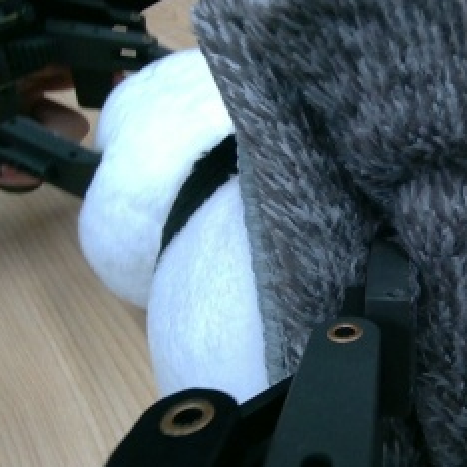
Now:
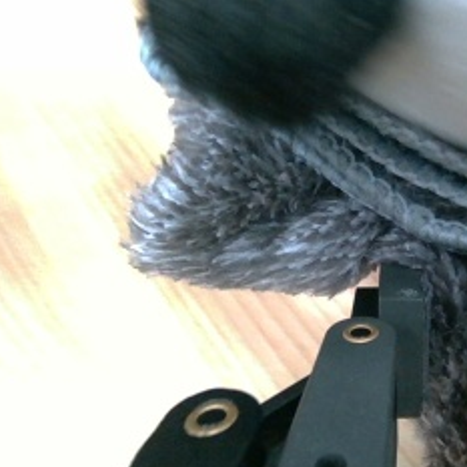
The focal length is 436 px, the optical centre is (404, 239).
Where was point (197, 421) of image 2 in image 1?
on the gripper
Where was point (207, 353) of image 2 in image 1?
[83, 386]
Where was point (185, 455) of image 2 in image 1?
on the gripper
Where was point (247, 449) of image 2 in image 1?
on the gripper
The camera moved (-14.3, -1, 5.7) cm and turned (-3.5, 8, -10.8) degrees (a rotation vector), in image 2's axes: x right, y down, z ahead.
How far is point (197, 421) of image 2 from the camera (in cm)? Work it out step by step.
In image 1: it moves with the camera, so can't triangulate
Depth ≈ 5.6 cm
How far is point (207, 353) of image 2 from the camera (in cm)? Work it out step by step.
In image 1: (83, 386)
Lens distortion: small
With the camera's turn undone = (83, 386) rotated by (3.5, -8, 10.8) degrees = (-39, 299)
Shift in x = -39 − 207 = -246 px
Pixels from centre = -39 − 404 = -443 px
Depth = (focal length × move right − pixels from centre × move ahead) / shift = (436 × (-14.3) − (-443) × 5.7) / (-246) = (-6234.8 − (-2525.1)) / (-246) = -3709.7 / (-246) = 15.1 cm
